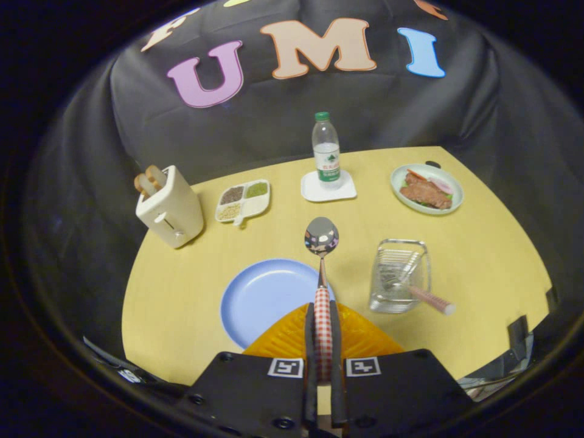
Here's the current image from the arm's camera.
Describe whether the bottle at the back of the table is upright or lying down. The bottle is standing upright.
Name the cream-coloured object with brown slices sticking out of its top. A toaster
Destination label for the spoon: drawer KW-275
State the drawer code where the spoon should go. The spoon should go in drawer KW-275.
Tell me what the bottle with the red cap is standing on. The bottle's cap is green, not red; it's on a white plate.
Length of the straight line joining pixel [452, 230] and the red-checked handle at [323, 325]? (Unit: inches) Roughly 15.7 in
How far into the scene is pixel [367, 108], counting from the camera? (Unit: inches) Roughly 22.4 in
How far off is the red-checked handle at [323, 325] from whoever took this picture? (Unit: inches) Roughly 4.1 in
